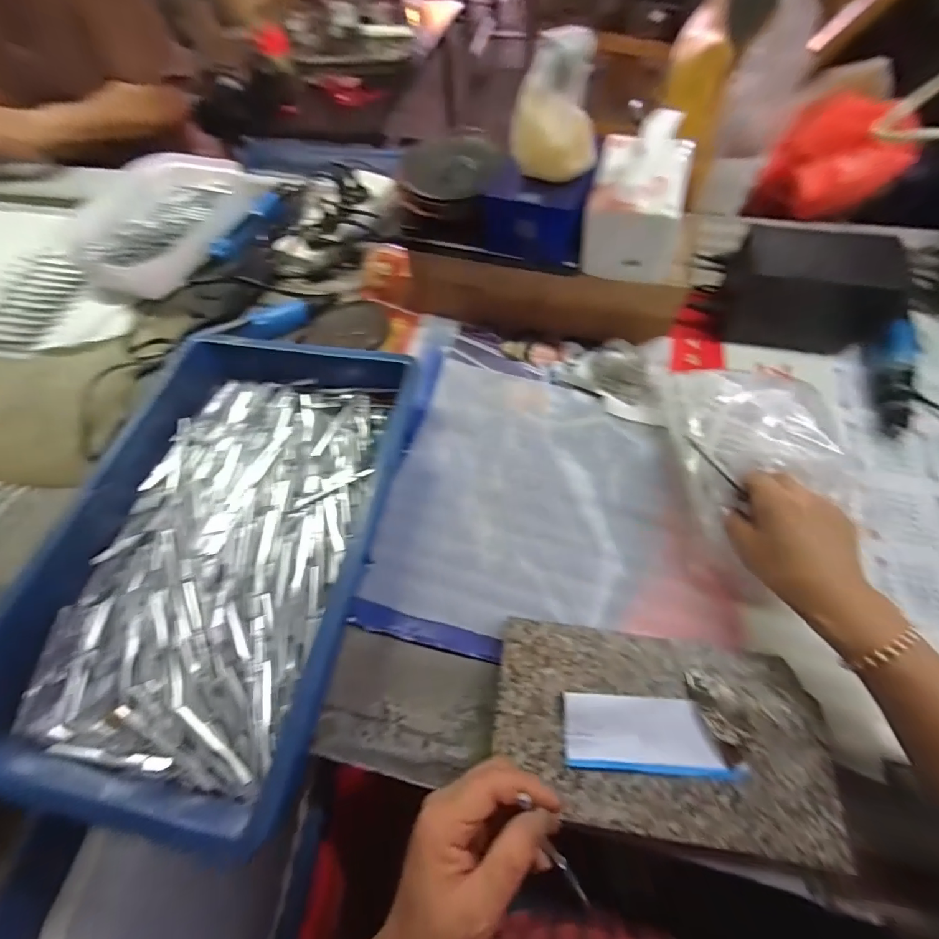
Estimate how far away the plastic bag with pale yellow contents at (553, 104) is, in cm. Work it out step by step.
Edge pixels: (554, 27), (554, 182)
True size: about 14.1 cm
Size in the image = 182 - 27 = 155 px
Focal length: about 430 px
Distance from the camera = focal length * true size / size in the image = 430 * 14.1 / 155 = 39.1 cm
